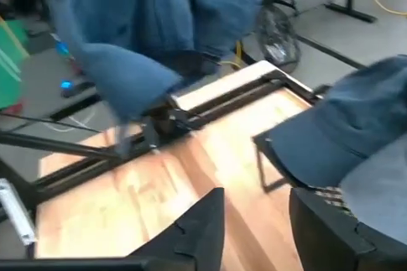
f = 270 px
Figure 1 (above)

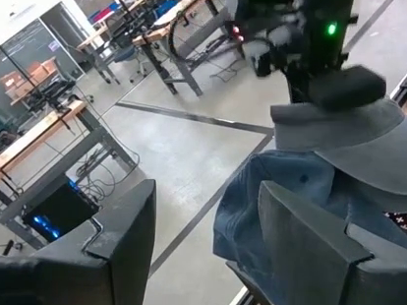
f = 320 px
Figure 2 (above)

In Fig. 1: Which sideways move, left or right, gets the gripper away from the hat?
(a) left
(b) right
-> a
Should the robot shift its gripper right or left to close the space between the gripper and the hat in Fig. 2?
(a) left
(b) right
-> b
